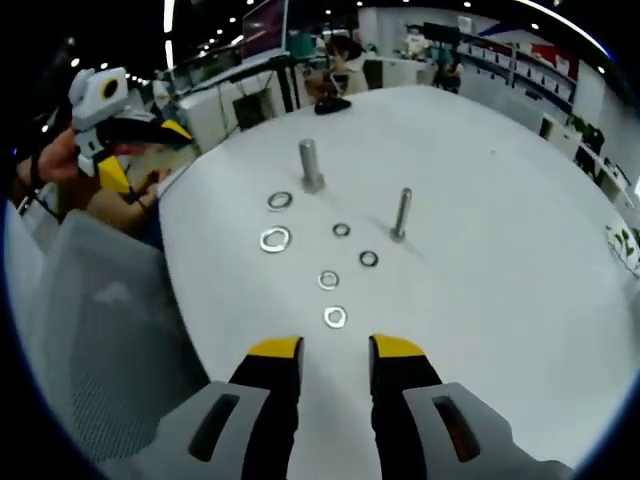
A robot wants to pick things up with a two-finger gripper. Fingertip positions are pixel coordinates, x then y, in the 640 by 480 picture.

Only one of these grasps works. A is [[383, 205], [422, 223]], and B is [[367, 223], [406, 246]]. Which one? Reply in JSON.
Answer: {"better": "A", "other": "misses"}

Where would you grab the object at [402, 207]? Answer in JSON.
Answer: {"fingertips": [[381, 221], [421, 209]]}

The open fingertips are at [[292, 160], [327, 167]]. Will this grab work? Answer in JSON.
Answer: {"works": true}

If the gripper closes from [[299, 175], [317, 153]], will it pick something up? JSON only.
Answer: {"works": true}

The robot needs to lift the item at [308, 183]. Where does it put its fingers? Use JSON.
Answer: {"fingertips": [[296, 165], [323, 162]]}

